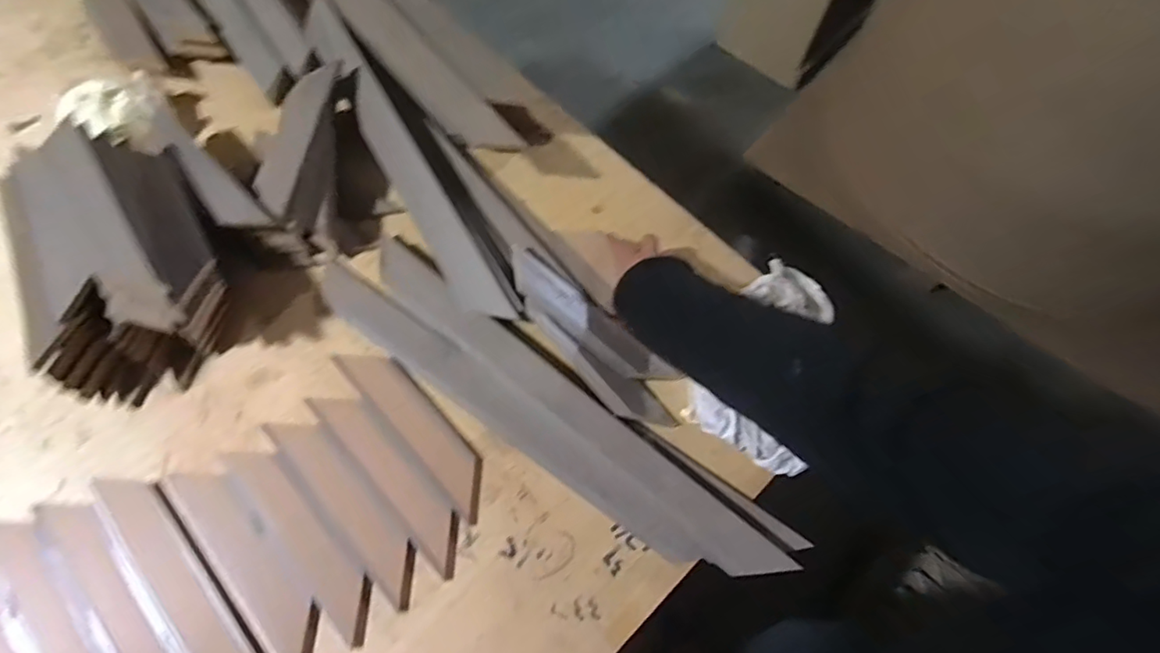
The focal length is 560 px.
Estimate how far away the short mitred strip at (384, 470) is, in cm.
55.4
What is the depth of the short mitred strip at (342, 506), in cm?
54.0
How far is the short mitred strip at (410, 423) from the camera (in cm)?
57.1
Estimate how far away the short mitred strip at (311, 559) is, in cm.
52.7
